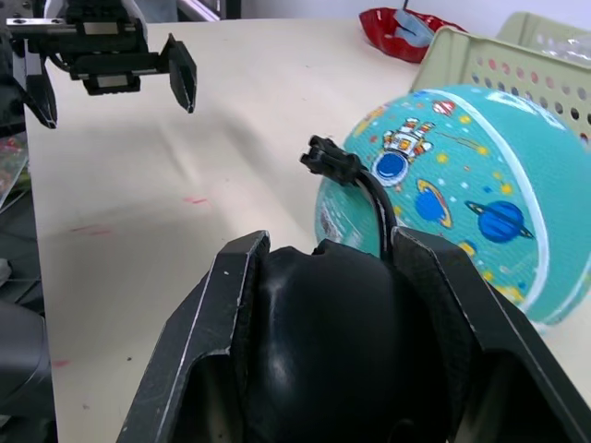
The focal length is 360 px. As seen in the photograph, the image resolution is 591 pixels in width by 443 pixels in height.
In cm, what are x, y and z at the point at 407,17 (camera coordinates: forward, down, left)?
(76.4, -42.6, -24.2)

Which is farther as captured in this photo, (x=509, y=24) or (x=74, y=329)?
(x=509, y=24)

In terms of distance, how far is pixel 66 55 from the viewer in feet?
0.820

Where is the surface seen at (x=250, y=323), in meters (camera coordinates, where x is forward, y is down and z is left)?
(0.071, 0.021, 0.009)

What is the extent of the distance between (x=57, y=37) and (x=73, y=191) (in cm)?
14.5

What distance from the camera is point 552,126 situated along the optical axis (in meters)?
0.188

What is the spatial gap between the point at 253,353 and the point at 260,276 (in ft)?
0.056

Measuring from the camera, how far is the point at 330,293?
0.073 meters

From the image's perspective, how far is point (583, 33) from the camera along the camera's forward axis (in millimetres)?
567

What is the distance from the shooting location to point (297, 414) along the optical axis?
62 mm

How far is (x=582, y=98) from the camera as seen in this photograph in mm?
415

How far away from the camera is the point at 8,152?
1163 mm

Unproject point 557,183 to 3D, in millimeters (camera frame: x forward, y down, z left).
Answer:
(171, -16, -127)

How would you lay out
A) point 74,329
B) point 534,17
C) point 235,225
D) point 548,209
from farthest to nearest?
point 534,17, point 235,225, point 74,329, point 548,209

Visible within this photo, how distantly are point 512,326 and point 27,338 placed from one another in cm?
48.2

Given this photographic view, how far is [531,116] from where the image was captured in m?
0.189

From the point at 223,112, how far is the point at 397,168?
332mm

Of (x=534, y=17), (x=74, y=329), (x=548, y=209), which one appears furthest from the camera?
(x=534, y=17)

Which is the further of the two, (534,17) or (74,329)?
(534,17)

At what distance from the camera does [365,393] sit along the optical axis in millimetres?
64

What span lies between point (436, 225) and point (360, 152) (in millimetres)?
61

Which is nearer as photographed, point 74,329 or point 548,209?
point 548,209

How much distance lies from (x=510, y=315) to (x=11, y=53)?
0.896 feet
